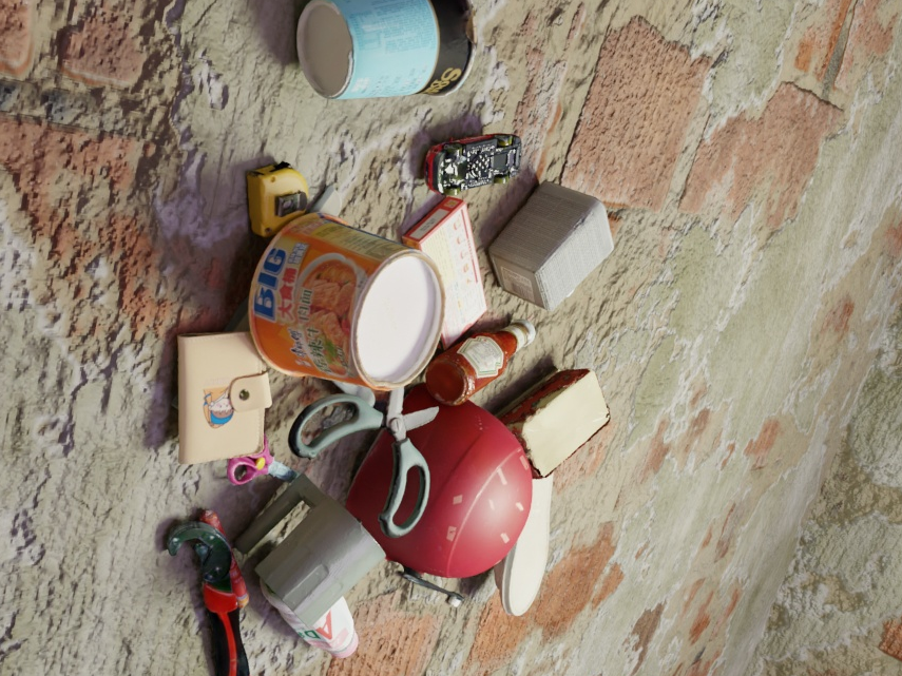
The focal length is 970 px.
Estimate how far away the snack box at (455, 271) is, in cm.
104.3
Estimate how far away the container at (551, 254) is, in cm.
111.4
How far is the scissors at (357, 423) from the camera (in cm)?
96.8
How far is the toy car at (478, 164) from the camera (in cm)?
98.6
